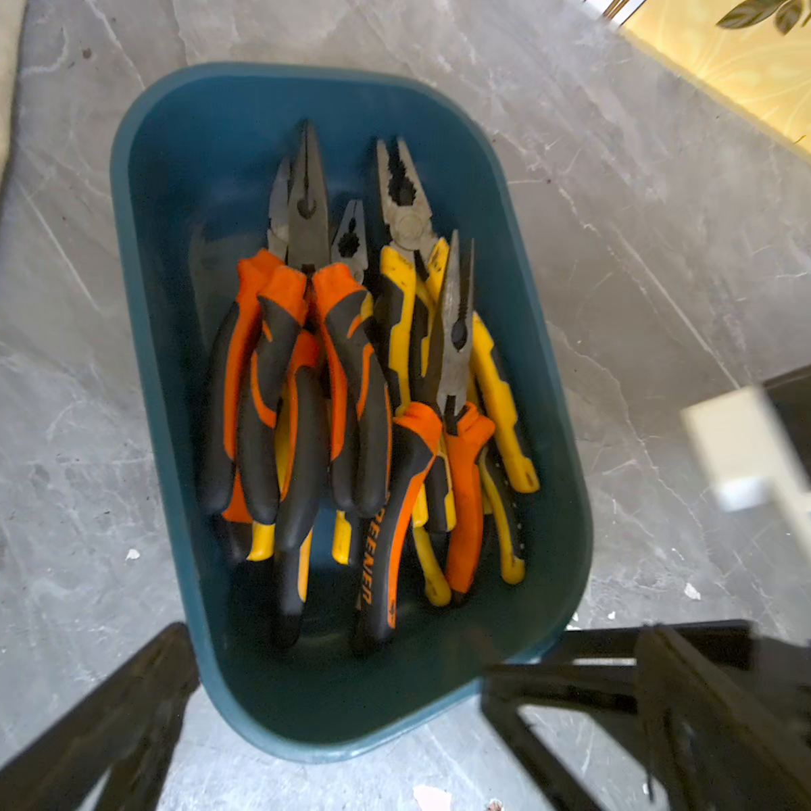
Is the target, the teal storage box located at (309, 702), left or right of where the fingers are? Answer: left
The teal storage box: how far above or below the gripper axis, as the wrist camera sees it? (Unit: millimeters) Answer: 83 mm down
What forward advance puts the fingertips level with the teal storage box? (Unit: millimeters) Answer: 38 mm
